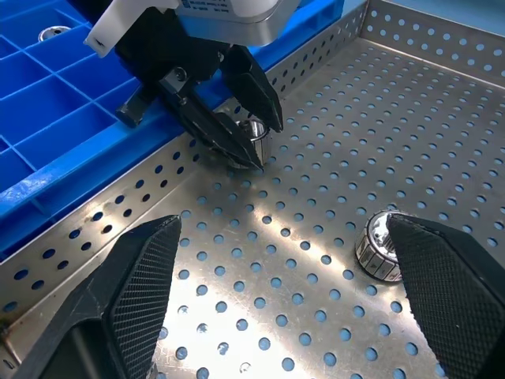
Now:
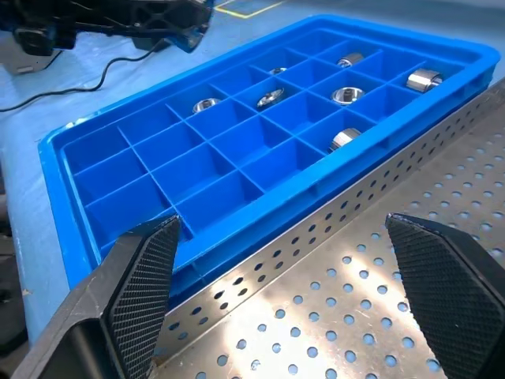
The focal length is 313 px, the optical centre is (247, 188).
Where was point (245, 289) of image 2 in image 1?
[110, 225]
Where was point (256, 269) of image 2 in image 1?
[117, 202]
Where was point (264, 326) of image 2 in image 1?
hidden
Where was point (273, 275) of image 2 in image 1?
[141, 208]
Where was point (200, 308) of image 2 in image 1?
[54, 250]
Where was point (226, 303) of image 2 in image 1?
[89, 243]
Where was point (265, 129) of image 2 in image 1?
hidden
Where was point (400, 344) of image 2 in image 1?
[264, 252]
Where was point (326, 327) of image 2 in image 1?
[197, 250]
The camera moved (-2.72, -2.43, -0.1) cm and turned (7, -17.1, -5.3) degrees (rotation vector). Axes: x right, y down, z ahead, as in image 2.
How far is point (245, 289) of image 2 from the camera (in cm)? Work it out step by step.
Same point in image 1: (110, 225)
Lens distortion: small
Corrected for the turn = (110, 225) rotated by (-7, 17.1, 5.3) degrees = (205, 252)
Parallax in x = 205 - 245 = -40 px
Pixels from centre = 205 - 247 = -42 px
Depth = (focal length × move right - pixels from centre × move ahead) / parallax = (313 × (-2.72) - (-42) × (-0.1)) / (-40) = (-851.36 - 4.2) / (-40) = -855.56 / (-40) = 21.4 cm
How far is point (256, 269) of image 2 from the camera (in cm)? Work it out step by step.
Same point in image 1: (117, 202)
Lens distortion: small
Corrected for the turn = (117, 202) rotated by (-7, 17.1, 5.3) degrees = (214, 231)
Parallax in x = 214 - 256 = -42 px
Pixels from centre = 214 - 247 = -33 px
Depth = (focal length × move right - pixels from centre × move ahead) / parallax = (313 × (-2.72) - (-33) × (-0.1)) / (-42) = (-851.36 - 3.3) / (-42) = -854.66 / (-42) = 20.3 cm
